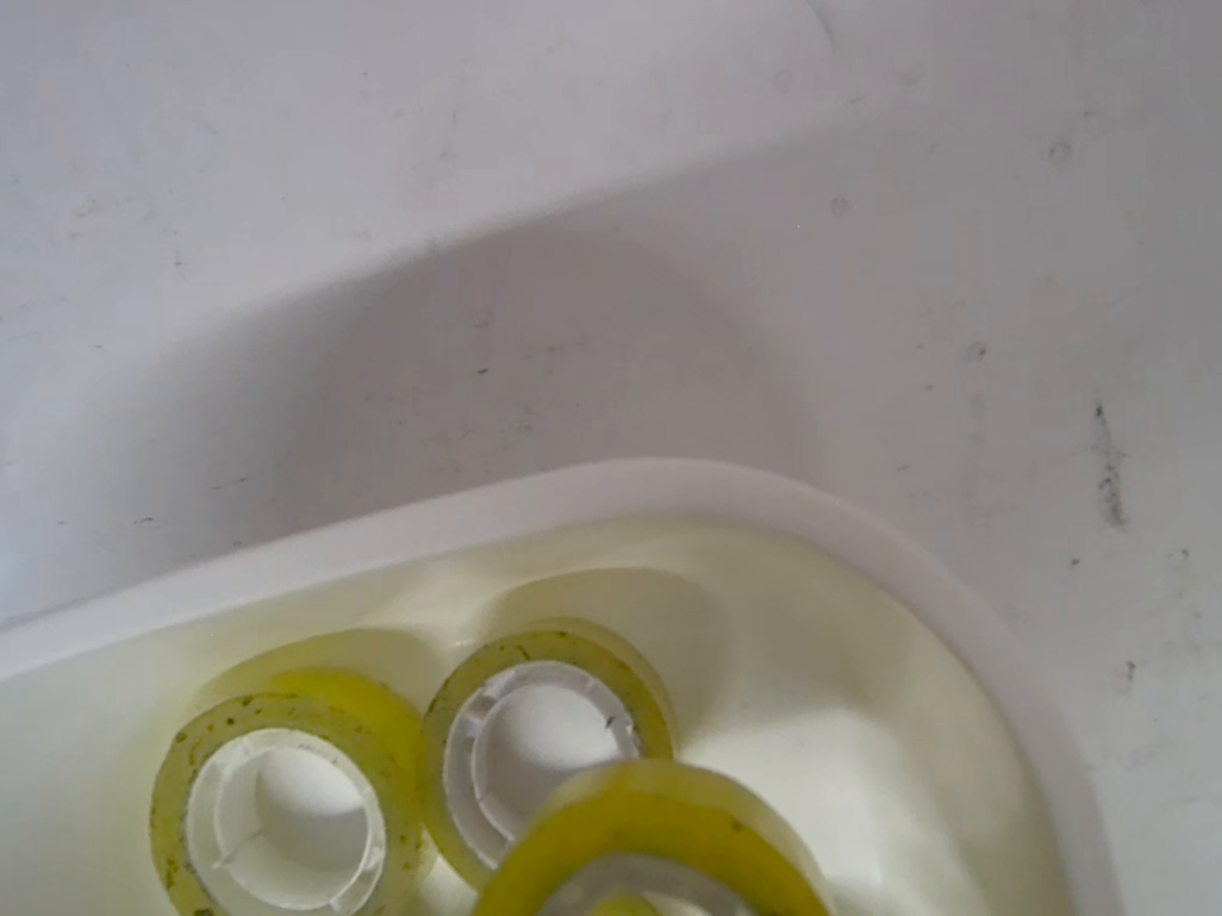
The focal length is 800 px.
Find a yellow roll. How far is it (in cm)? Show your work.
Location: (287, 892)
Opposite edges: (150, 832), (418, 813)
Size in pixels = sqrt((418 - 150)^2 + (832 - 813)^2) = 269 px
Real size: about 4.7 cm
Distance = focal length * real size / size in pixels = 800 * 4.7 / 269 = 14.0 cm
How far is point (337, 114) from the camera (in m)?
0.154
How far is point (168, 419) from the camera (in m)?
0.159
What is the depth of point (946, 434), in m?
0.149
